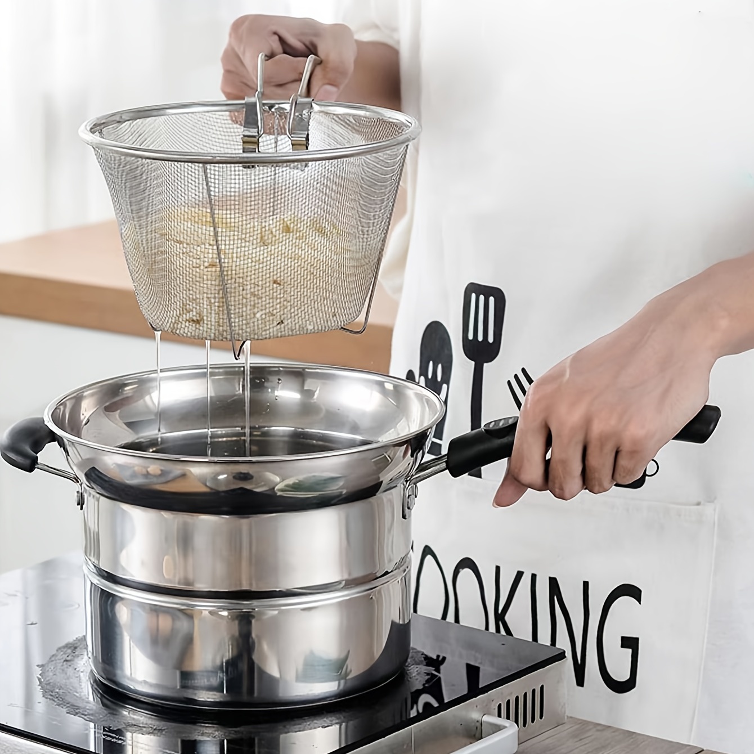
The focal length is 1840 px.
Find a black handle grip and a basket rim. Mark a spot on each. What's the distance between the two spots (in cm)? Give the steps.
Black handle grip: pixel (506, 435), depth ≈ 105.4 cm
Basket rim: pixel (244, 157), depth ≈ 103.9 cm
Gap across the image ≈ 21.7 cm
Depth gap = 105.4 − 103.9 = 1.5 cm
Distance = √(gap across the image² + depth gap²) = √(21.7² + 1.5²) = 21.8 cm
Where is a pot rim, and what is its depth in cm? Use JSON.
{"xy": [255, 458], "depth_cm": 97.3}
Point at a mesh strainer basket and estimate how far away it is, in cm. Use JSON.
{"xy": [252, 213], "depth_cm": 113.8}
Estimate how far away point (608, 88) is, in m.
1.297
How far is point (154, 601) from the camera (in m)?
1.026
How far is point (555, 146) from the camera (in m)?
1.325
